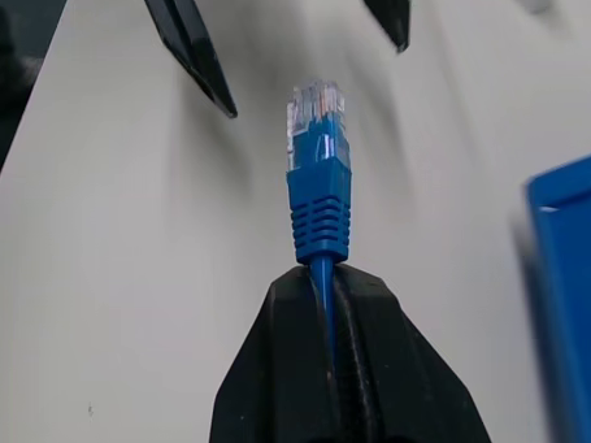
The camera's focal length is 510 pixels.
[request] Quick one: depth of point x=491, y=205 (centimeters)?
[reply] 23.6
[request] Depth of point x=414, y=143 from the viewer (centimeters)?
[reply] 25.0
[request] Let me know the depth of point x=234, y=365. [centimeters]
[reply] 6.9
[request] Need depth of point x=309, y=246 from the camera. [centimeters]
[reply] 9.6
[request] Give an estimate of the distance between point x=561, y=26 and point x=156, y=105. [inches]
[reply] 9.3
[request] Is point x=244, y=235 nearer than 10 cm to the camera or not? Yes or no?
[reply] no
